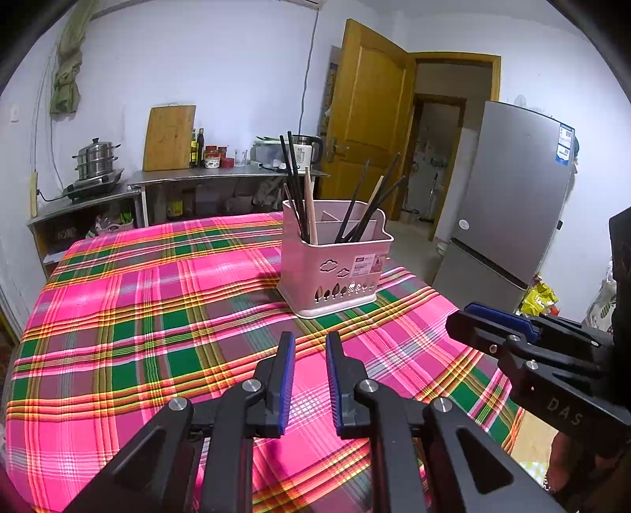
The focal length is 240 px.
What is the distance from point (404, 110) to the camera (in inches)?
62.31

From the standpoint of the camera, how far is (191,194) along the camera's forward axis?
1373 mm

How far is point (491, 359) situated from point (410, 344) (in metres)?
0.154

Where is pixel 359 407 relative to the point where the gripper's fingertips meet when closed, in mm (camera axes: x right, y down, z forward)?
(15, 7, -63)

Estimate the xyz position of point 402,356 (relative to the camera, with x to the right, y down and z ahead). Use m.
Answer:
(0.120, 0.107, 0.294)

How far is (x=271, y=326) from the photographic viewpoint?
308mm

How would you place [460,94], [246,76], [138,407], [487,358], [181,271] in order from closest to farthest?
[138,407]
[487,358]
[181,271]
[246,76]
[460,94]

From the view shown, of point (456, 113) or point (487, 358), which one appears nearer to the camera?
point (487, 358)

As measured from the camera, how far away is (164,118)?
3.500ft

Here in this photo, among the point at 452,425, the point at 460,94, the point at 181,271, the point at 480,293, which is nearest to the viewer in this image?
the point at 452,425

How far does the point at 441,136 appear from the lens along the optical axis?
9.091ft

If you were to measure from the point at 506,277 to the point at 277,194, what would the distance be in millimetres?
1541

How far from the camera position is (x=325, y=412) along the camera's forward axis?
8.47 inches

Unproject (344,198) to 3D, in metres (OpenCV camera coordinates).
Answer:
(0.239, -0.584, 1.750)

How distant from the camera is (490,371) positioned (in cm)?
27.3

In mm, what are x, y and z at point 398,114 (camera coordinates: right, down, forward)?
(707, -1332, 1581)

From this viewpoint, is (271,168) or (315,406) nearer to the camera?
(315,406)

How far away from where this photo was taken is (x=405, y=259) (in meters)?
2.320

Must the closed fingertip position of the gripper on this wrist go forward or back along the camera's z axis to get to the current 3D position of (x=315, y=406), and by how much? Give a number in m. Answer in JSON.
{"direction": "forward", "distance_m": 0.089}

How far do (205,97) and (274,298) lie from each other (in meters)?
1.588

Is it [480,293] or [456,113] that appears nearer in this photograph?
[480,293]

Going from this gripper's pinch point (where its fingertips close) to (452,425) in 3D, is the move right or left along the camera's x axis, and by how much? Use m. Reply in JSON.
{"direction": "right", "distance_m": 0.040}

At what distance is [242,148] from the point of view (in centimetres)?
149.0

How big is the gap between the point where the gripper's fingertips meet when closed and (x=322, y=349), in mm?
168

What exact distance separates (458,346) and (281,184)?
62.75 inches

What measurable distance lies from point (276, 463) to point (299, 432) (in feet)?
0.129

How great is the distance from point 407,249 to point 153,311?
260.0cm
